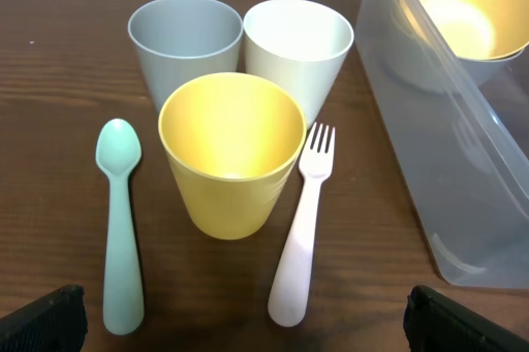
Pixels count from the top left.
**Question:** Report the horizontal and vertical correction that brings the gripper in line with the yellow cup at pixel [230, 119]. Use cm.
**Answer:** 0.6 cm to the left, 1.8 cm up

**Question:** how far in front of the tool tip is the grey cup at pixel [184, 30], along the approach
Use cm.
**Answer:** roughly 20.6 cm

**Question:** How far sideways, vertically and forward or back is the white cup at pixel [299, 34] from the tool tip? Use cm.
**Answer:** 4.5 cm to the right, 6.3 cm up, 21.3 cm forward

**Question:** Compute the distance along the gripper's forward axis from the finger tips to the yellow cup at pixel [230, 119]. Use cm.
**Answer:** roughly 13.4 cm

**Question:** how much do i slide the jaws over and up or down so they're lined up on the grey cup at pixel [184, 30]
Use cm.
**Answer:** 4.2 cm to the left, 6.7 cm up

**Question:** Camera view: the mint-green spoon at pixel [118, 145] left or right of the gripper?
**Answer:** left

